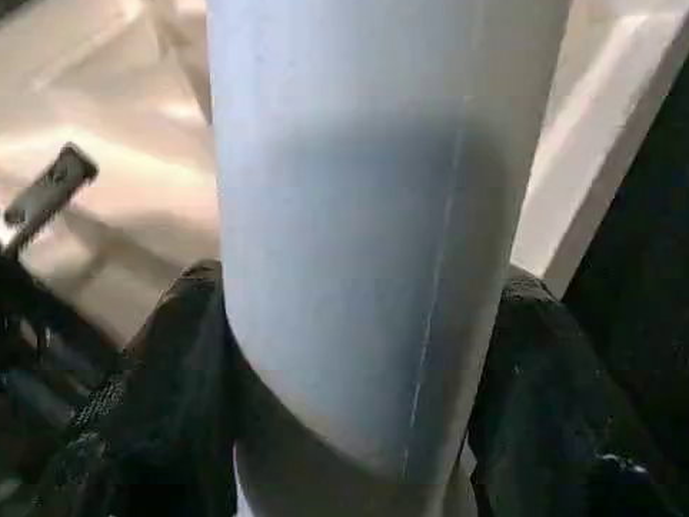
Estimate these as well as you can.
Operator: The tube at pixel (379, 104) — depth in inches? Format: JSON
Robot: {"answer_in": 2.0}
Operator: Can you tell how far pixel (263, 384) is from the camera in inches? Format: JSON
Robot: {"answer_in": 2.8}
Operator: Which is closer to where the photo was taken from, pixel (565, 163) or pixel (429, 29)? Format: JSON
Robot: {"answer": "pixel (429, 29)"}
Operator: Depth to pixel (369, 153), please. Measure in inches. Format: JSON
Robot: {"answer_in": 2.1}
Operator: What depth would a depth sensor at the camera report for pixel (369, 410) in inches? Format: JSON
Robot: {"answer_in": 2.7}
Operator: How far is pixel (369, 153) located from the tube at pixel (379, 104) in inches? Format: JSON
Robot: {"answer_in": 0.2}
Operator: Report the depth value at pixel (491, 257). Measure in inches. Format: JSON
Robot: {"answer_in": 2.5}
